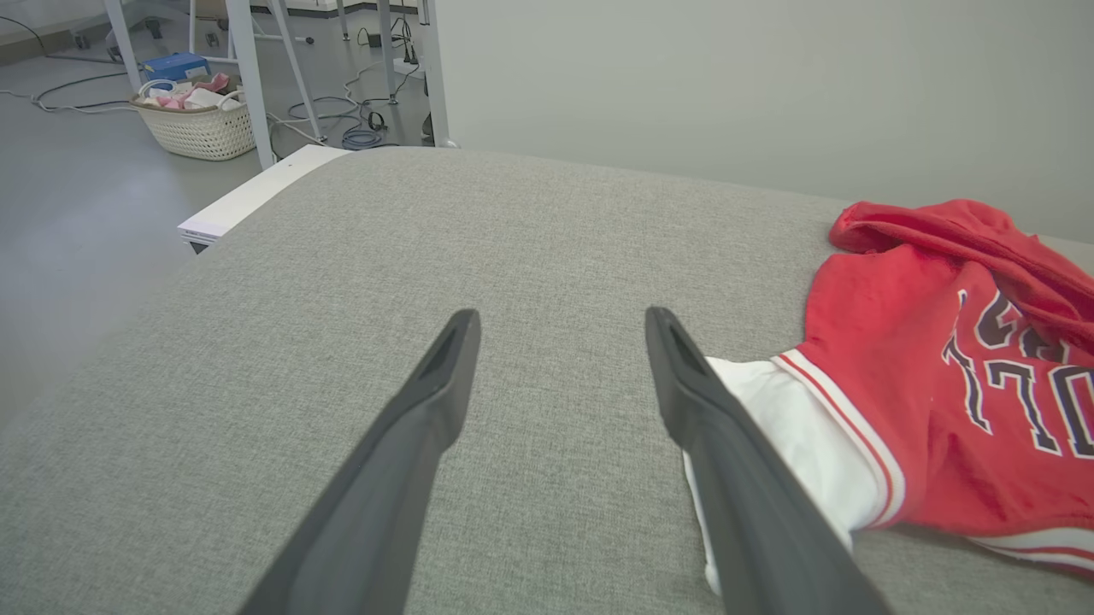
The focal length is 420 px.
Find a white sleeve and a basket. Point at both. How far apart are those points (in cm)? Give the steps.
White sleeve: at (826, 462), depth ≈ 16.6 cm
Basket: at (199, 133), depth ≈ 106.5 cm
Offset in the image plane ≈ 113.2 cm
Depth offset = 106.5 − 16.6 = 89.9 cm
Total distance = √(offset in the image plane² + depth offset²) = √(113.2² + 89.9²) = 144.6 cm
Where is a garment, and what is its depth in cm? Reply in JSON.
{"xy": [940, 361], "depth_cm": 21.2}
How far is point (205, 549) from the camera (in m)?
0.168
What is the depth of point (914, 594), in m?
0.164
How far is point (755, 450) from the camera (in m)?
0.065
